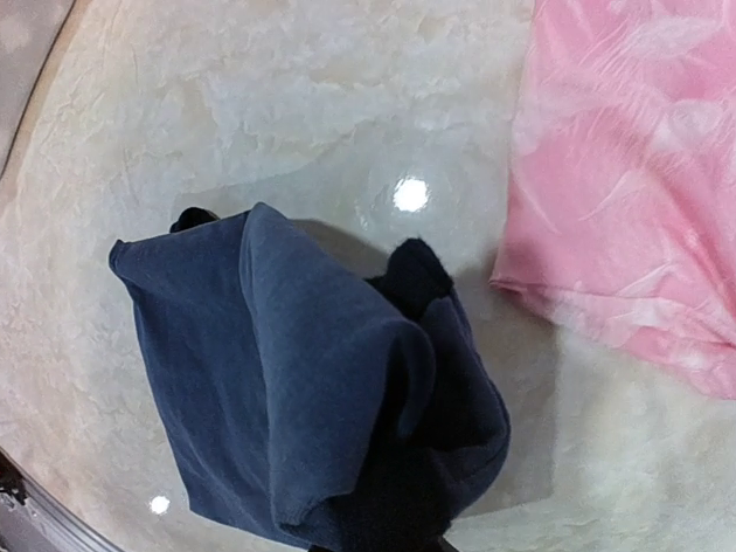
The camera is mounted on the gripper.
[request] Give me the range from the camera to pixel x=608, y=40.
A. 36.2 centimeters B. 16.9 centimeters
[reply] B.
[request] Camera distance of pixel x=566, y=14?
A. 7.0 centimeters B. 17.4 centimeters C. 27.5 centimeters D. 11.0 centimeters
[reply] B.
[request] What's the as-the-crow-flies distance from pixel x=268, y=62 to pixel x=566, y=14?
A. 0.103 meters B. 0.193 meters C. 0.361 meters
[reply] B.
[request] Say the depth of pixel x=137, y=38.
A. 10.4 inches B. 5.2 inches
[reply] A.
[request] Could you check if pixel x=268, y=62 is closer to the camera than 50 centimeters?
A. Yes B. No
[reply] A.
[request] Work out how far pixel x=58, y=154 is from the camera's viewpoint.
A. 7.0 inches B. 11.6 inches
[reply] B.
